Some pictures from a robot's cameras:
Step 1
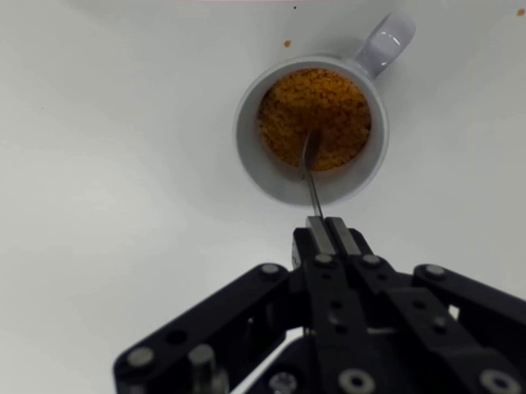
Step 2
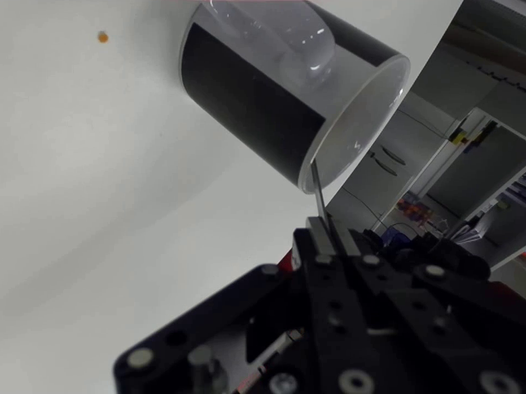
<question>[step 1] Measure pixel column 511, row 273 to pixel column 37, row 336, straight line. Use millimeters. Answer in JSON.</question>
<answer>{"estimate_mm": 555}</answer>
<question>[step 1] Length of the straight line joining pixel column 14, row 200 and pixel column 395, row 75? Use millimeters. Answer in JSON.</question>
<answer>{"estimate_mm": 407}</answer>
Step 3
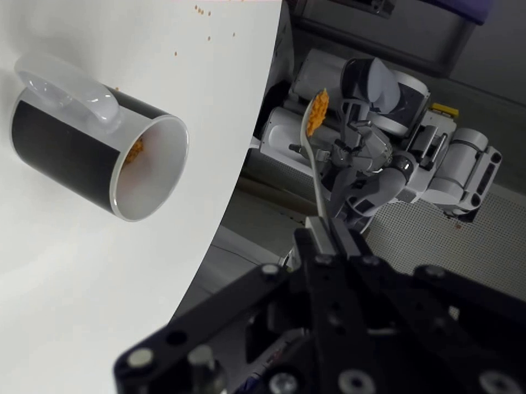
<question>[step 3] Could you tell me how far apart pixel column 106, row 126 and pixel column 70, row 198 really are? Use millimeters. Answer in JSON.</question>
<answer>{"estimate_mm": 152}</answer>
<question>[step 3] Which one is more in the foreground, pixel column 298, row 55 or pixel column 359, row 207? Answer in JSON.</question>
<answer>{"estimate": "pixel column 359, row 207"}</answer>
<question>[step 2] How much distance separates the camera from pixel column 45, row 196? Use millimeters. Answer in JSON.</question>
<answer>{"estimate_mm": 204}</answer>
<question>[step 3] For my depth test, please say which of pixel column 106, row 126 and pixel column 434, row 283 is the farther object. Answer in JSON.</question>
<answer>{"estimate": "pixel column 106, row 126"}</answer>
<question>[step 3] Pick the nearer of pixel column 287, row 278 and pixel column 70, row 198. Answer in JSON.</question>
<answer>{"estimate": "pixel column 287, row 278"}</answer>
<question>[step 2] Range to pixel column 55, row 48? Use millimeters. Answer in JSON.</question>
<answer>{"estimate_mm": 156}</answer>
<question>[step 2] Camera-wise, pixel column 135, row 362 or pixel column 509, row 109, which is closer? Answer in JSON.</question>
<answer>{"estimate": "pixel column 135, row 362"}</answer>
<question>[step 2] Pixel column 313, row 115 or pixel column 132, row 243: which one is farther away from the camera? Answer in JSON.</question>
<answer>{"estimate": "pixel column 132, row 243"}</answer>
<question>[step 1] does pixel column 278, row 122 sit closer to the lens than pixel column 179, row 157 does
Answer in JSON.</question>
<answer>{"estimate": true}</answer>
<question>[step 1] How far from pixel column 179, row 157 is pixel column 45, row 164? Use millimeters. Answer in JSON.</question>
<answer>{"estimate_mm": 152}</answer>
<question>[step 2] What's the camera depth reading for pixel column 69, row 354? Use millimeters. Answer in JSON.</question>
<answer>{"estimate_mm": 353}</answer>
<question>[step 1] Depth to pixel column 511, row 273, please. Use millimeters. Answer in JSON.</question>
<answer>{"estimate_mm": 330}</answer>
